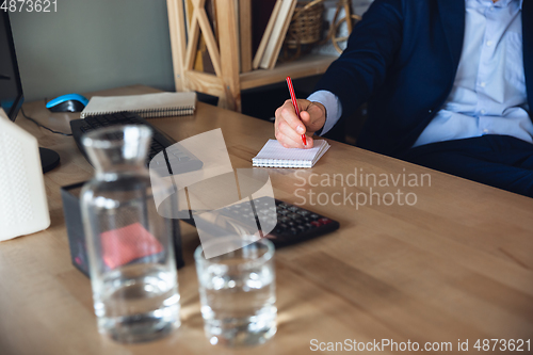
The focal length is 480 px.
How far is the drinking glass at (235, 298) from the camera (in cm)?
47.9
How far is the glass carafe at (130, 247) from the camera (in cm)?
49.6
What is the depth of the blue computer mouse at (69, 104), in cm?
143.3
